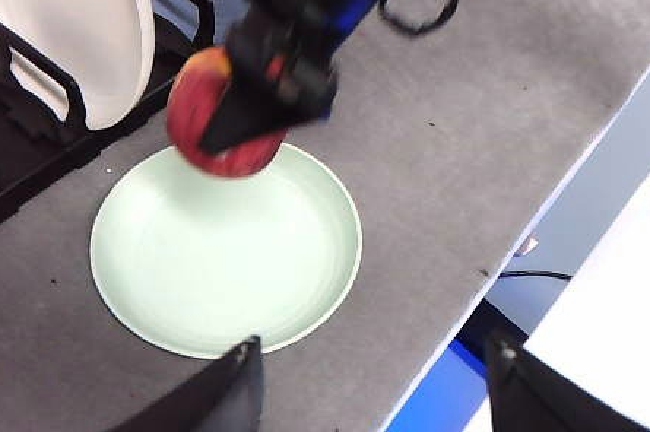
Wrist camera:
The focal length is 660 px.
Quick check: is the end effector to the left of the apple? nope
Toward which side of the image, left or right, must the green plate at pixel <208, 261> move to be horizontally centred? right
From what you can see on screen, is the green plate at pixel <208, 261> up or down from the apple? down
